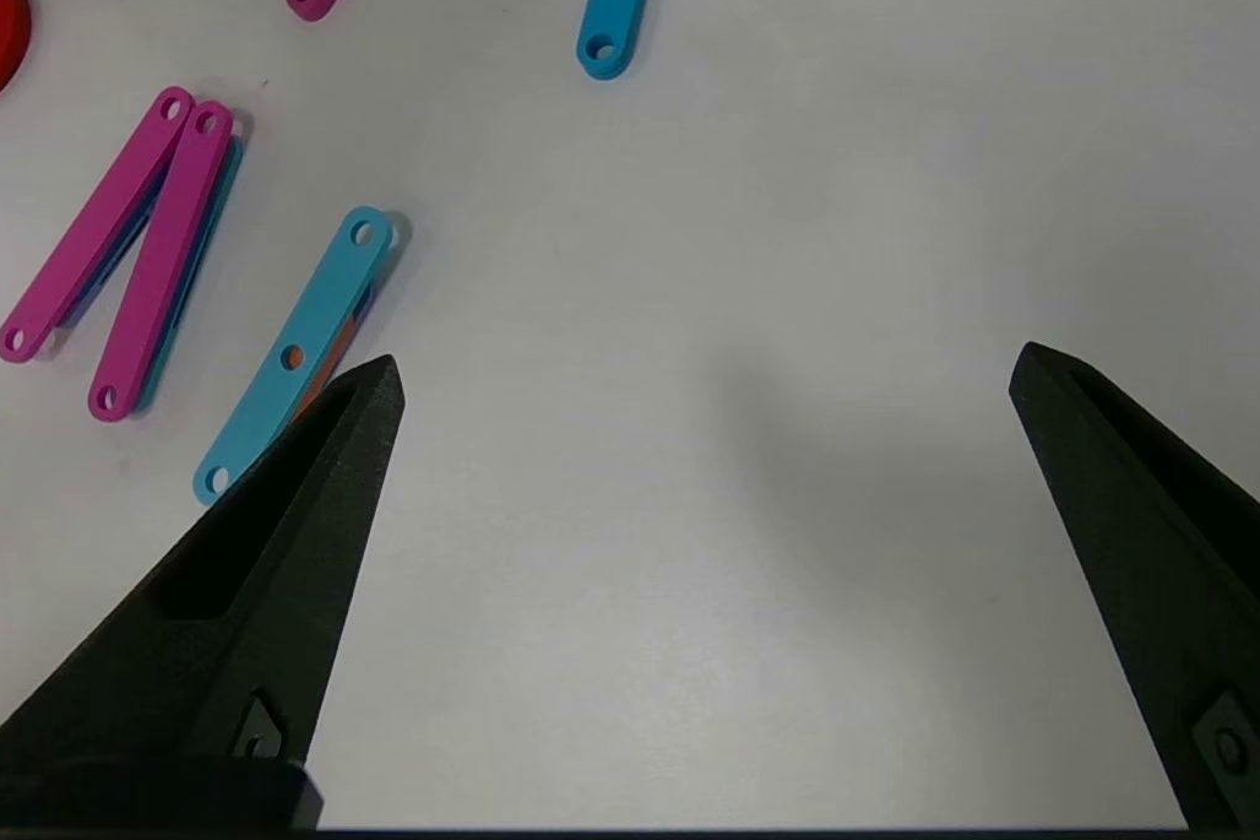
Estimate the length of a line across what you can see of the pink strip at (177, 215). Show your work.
Real size ≈ 12.8 cm
Edges: (105, 421), (218, 103)
Size in the image = sqrt((218 - 105)^2 + (421 - 103)^2) = 337 px
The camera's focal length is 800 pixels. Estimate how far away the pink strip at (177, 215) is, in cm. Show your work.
Depth = focal length * real size / size in the image = 800 * 12.8 / 337 = 30.4 cm
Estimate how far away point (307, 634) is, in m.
0.088
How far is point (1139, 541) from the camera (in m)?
0.090
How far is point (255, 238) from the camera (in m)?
0.305
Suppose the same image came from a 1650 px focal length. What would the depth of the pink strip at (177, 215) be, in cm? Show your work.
Depth = focal length * real size / size in the image = 1650 * 12.8 / 337 = 62.7 cm
